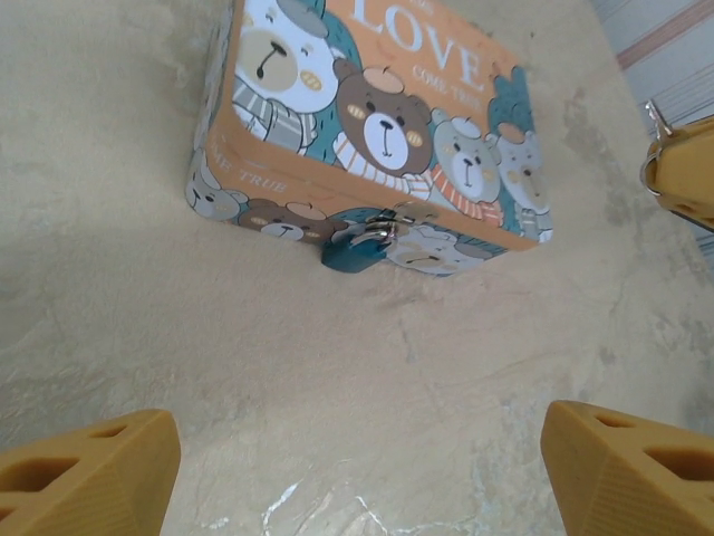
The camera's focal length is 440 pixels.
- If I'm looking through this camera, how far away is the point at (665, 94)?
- ~62.1 centimeters.
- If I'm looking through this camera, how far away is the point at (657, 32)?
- ~61.8 centimeters.
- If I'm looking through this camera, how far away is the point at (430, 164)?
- ~18.9 centimeters.
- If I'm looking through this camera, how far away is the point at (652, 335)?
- ~41.3 centimeters.
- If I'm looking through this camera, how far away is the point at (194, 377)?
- ~18.0 centimeters.
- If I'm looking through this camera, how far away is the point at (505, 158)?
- ~22.4 centimeters.
